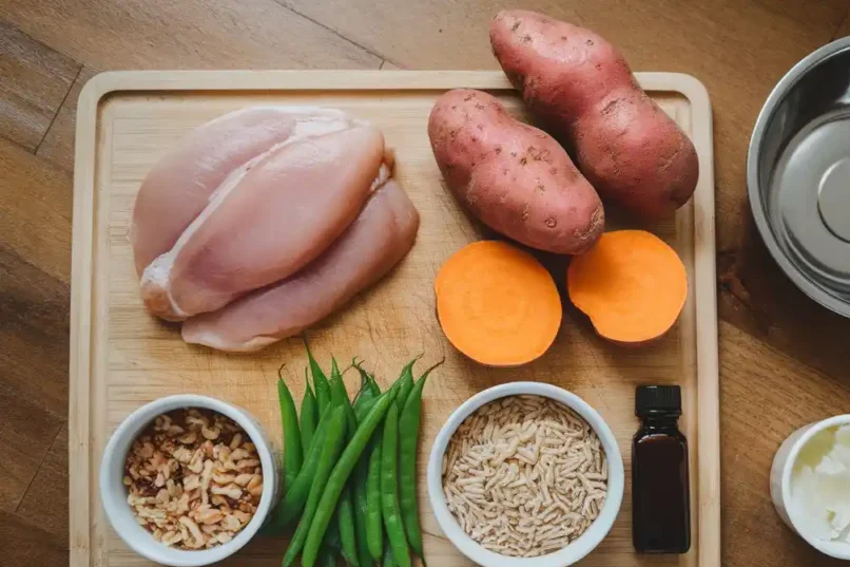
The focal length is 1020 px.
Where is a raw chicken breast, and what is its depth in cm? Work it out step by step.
Pixel: (266, 222)
Edges: (149, 308), (380, 137)
Span in pixels = √((380 − 149)² + (308 − 137)²) = 287 px
Actual span ≈ 16.4 cm
Depth = focal length × actual span / span in pixels = 1020 × 16.4 / 287 = 58.3 cm
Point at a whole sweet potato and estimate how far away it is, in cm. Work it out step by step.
Pixel: (598, 111)
Edges: (503, 12), (682, 203)
Span in pixels = √((682 − 503)² + (203 − 12)²) = 262 px
Actual span ≈ 14.6 cm
Depth = focal length × actual span / span in pixels = 1020 × 14.6 / 262 = 56.8 cm
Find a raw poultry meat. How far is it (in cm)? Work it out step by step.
Pixel: (267, 223)
Edges: (141, 281), (392, 167)
Span in pixels = √((392 − 141)² + (281 − 167)²) = 276 px
Actual span ≈ 15.8 cm
Depth = focal length × actual span / span in pixels = 1020 × 15.8 / 276 = 58.4 cm
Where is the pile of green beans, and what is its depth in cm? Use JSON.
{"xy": [350, 475], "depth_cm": 59.4}
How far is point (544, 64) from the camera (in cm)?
57.2
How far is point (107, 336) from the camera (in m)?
0.601
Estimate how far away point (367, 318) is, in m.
0.606
